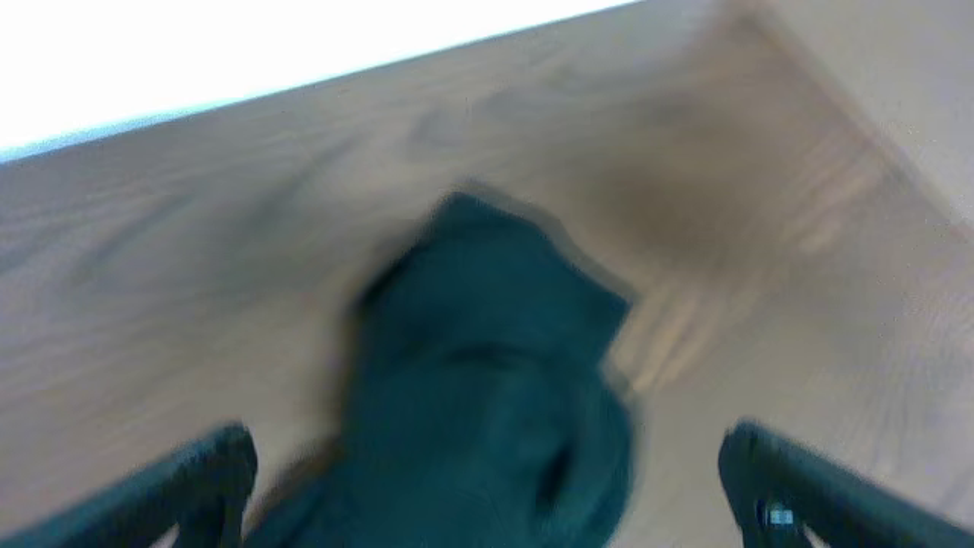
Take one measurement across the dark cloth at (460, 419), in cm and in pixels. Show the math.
Physical size ≈ 18.4 cm
Endpoints: (356, 369), (626, 499)
Size in pixels = √((626 − 356)² + (499 − 369)²) = 300 px
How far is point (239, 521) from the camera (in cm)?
9.0
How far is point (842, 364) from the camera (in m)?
0.436
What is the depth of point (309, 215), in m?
0.344
